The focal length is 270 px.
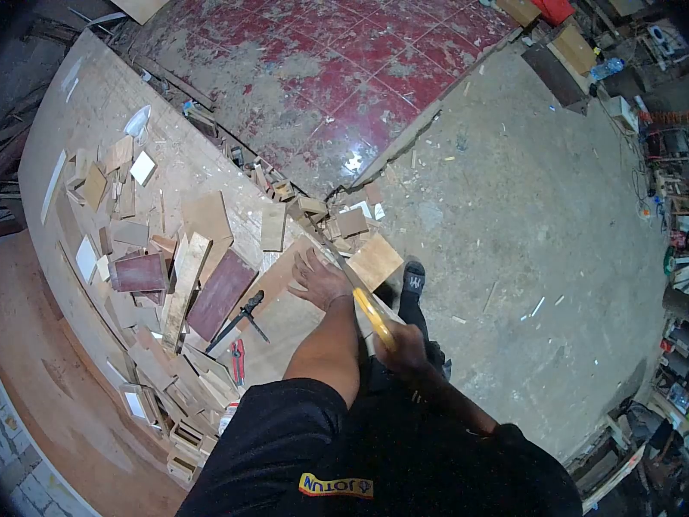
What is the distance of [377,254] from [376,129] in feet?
2.542

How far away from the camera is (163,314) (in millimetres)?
638

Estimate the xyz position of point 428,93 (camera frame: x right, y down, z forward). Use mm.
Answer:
(406, -809, 1062)

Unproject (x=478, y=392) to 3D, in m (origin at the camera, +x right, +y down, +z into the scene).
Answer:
(0.915, 0.909, 1.473)

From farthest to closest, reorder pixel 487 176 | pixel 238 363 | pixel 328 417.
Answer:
1. pixel 487 176
2. pixel 238 363
3. pixel 328 417

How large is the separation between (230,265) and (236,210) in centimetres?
13.9

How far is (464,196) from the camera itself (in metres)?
1.276

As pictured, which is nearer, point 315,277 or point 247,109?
point 315,277

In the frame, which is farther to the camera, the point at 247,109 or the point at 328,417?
the point at 247,109

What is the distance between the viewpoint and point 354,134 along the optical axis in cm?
113.4

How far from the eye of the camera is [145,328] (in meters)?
0.665

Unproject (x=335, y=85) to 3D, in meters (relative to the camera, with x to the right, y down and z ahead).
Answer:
(-0.047, -0.842, 1.088)

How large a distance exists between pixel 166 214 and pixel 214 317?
1.079 feet

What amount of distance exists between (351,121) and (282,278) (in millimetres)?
866

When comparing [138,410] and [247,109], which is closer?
[138,410]

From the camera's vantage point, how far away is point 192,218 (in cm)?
61.9

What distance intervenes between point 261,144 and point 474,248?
4.017 ft

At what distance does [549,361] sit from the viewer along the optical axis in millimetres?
1443

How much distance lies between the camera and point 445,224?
1.298 m

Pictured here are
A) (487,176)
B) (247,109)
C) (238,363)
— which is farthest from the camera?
(487,176)

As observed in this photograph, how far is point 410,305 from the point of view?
1.248m

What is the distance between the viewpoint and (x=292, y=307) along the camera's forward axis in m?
0.631

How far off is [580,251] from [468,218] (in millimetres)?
1018
